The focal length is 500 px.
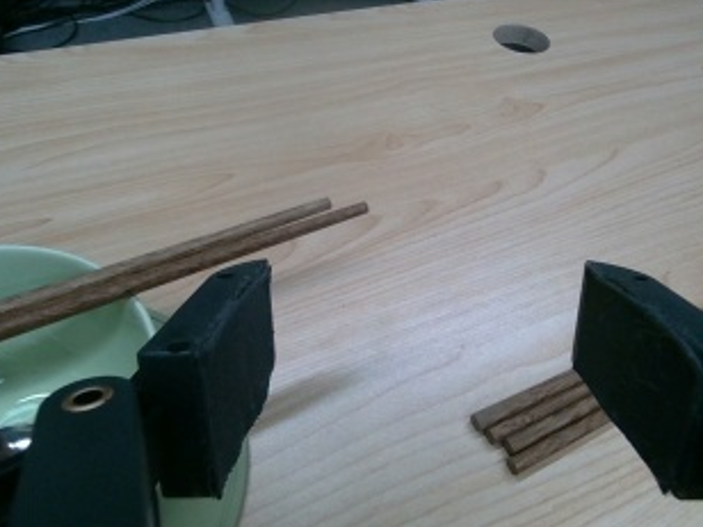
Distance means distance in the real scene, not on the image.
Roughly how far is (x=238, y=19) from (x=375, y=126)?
5.053ft

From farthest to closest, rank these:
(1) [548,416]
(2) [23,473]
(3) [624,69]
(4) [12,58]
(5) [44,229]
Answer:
(3) [624,69], (4) [12,58], (5) [44,229], (1) [548,416], (2) [23,473]

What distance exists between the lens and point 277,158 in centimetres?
30.9

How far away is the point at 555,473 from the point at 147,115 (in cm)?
31.3

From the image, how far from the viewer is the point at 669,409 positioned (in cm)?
7.1

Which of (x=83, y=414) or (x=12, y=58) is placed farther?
(x=12, y=58)

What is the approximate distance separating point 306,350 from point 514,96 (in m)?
0.26

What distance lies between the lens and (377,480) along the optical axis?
0.636 ft

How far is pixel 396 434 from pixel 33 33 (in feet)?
6.05

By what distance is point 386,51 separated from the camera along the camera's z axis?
0.40m

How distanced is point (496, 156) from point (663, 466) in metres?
0.27

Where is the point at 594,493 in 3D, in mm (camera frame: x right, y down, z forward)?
(98, 93, 192)

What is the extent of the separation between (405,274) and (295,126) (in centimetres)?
13.7

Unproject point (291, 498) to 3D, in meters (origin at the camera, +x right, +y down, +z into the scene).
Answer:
(-0.023, 0.090, 0.189)

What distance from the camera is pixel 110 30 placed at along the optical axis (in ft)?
5.21

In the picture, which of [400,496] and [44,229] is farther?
[44,229]

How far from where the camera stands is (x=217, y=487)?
7.3cm

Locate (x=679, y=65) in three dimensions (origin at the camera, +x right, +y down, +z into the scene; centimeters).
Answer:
(28.1, -17.1, 40.9)

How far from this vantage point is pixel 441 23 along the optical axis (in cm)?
43.0

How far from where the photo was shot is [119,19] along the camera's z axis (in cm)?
163.6

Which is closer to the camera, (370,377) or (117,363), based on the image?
(117,363)

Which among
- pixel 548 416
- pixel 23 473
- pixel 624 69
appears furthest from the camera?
pixel 624 69

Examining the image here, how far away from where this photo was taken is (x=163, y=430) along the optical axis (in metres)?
0.07
